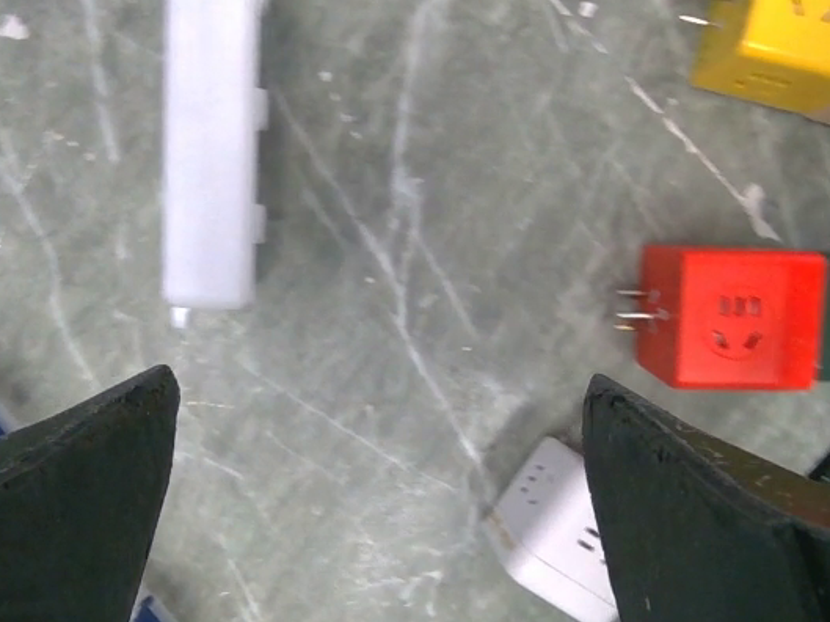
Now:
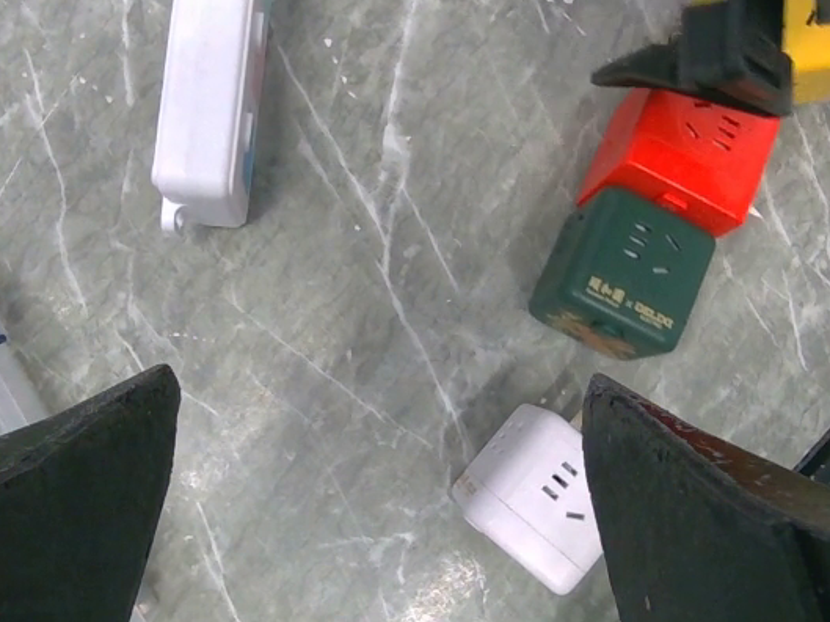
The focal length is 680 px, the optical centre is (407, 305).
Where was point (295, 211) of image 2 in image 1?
[304, 267]
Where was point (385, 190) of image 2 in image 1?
[397, 239]
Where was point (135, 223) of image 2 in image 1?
[136, 292]
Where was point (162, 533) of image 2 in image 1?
[198, 590]
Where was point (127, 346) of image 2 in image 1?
hidden
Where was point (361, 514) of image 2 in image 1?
[390, 558]
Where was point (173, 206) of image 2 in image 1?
[184, 309]
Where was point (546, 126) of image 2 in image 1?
[563, 158]
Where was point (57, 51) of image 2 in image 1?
[24, 104]
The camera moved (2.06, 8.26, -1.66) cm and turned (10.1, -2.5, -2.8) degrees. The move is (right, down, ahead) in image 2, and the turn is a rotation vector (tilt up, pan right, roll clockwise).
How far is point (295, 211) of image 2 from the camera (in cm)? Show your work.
Match in image 1: (304, 267)
Lens distortion: small
With the camera's turn undone = (304, 267) rotated by (-10.1, 2.5, 2.8) degrees = (333, 383)
Shift in y = 383 - 211 = 172 px
Pixels from centre = 383 - 305 = 78 px
Depth = (focal length * move down - pixels from centre * move ahead) / shift = (680 * 8.26 - 78 * (-1.66)) / 172 = (5616.8 - (-129.48)) / 172 = 5746.28 / 172 = 33.4 cm
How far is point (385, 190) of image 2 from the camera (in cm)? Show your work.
Match in image 1: (397, 239)
Lens distortion: small
With the camera's turn undone = (397, 239) rotated by (-10.1, 2.5, 2.8) degrees = (427, 359)
Shift in y = 359 - 190 = 169 px
Pixels from centre = 359 - 305 = 54 px
Depth = (focal length * move down - pixels from centre * move ahead) / shift = (680 * 8.26 - 54 * (-1.66)) / 169 = (5616.8 - (-89.64)) / 169 = 5706.44 / 169 = 33.8 cm
